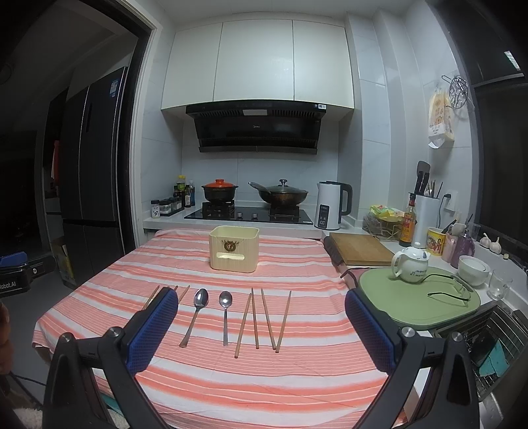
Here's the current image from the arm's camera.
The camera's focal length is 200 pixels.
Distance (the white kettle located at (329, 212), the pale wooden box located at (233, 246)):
56 cm
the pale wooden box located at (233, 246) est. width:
17 cm
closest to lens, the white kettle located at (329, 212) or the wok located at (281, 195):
the white kettle
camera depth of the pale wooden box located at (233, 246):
66 cm
